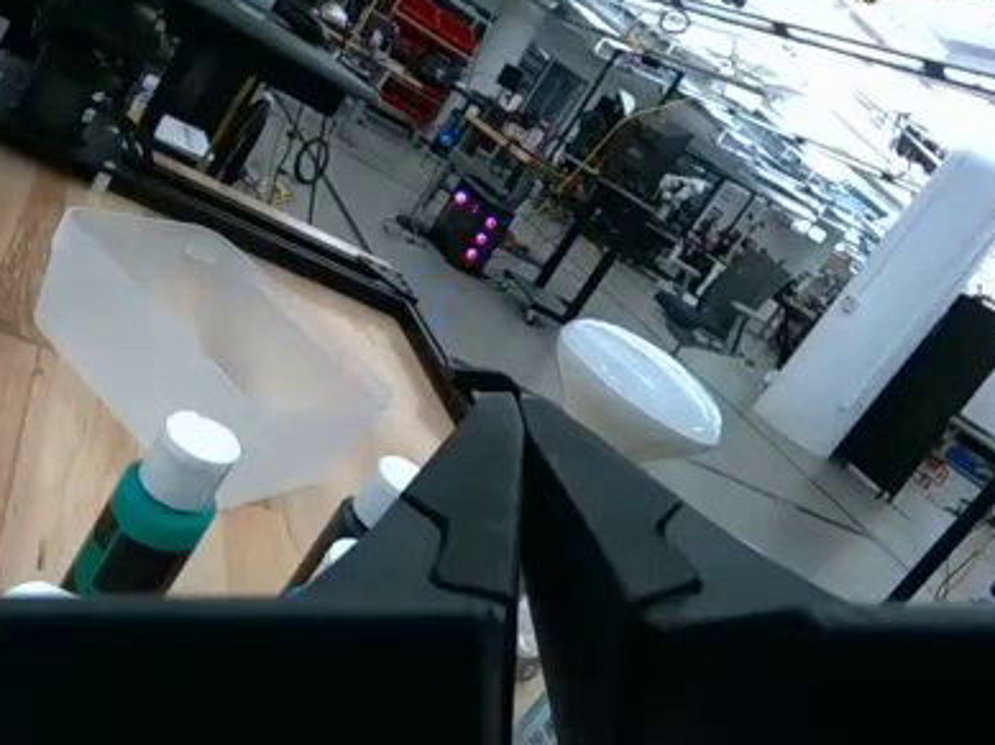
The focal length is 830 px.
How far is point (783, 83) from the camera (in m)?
5.494
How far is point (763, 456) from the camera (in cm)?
511.2
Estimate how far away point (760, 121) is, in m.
5.488
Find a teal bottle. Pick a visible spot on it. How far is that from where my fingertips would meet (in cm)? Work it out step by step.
Where the fingertips would meet: pixel (523, 429), depth ≈ 10.9 cm
Teal bottle: pixel (152, 523), depth ≈ 26.5 cm
Ahead = object depth - fingertip depth = 26.5 - 10.9 = 15.6 cm
Right of the fingertips ≈ -10.4 cm
Down from the fingertips ≈ 5.7 cm
Distance = sqrt(ahead^2 + right^2 + down^2) = sqrt(15.6^2 + (-10.4)^2 + 5.7^2) = 19.6 cm
